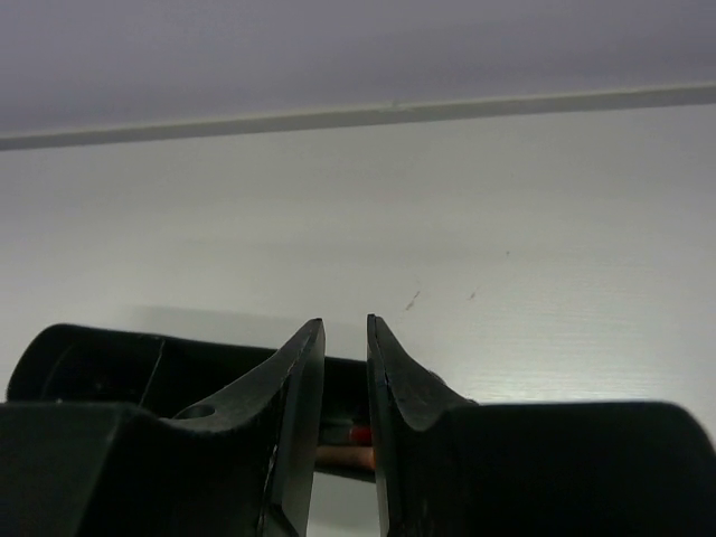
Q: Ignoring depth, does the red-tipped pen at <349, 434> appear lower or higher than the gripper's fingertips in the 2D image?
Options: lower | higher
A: lower
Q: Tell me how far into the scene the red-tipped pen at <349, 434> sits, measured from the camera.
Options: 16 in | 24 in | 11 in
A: 11 in
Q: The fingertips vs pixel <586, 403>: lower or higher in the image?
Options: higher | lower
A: higher
